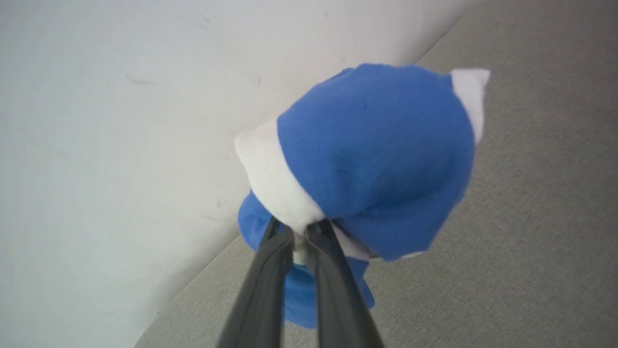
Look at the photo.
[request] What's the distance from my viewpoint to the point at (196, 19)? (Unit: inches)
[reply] 9.8 inches
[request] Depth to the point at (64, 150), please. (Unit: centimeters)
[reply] 25.2 centimeters
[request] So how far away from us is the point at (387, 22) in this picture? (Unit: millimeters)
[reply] 403 millimeters
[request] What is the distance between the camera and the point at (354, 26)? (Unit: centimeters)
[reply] 37.0 centimeters
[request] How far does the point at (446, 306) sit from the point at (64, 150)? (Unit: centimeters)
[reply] 43.9 centimeters
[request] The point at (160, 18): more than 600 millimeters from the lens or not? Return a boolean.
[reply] False
